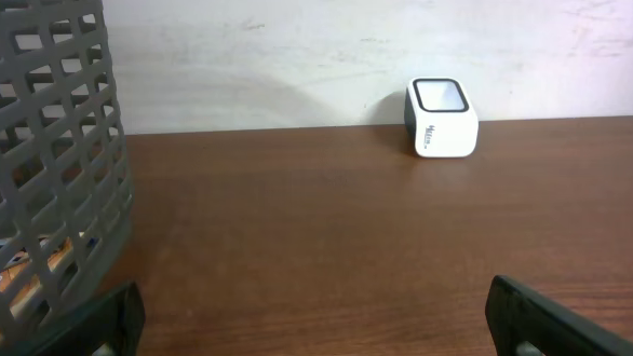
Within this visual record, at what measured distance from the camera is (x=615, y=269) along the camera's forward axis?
0.334 m

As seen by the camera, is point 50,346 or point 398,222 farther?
point 398,222

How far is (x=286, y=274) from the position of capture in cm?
33.5

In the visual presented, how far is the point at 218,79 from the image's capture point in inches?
23.14

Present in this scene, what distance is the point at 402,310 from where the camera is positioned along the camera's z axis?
0.299m

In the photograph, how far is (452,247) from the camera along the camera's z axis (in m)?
0.364

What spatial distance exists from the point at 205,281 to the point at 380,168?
11.21 inches

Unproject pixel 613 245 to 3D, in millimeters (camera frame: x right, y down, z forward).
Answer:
(309, 70, 362)

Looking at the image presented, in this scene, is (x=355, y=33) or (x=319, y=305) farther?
(x=355, y=33)

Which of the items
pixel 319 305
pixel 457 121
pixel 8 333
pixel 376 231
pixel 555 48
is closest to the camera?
pixel 8 333

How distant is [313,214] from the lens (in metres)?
0.415

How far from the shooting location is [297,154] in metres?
0.544

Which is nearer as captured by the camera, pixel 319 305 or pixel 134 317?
pixel 134 317

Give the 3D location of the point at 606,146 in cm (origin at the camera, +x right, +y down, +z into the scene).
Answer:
(46.9, -5.2, 55.8)

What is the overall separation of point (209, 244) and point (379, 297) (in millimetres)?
184

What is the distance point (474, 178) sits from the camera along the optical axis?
0.480 meters

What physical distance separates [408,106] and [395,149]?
0.247ft

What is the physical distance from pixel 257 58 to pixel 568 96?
570 millimetres

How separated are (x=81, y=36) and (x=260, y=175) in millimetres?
269

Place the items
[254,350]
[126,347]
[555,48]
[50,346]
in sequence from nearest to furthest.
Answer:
[50,346], [126,347], [254,350], [555,48]

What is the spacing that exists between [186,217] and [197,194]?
0.049 metres

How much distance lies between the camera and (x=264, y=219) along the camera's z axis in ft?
1.340

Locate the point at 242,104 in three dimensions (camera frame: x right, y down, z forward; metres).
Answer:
(-0.129, -0.130, 0.612)
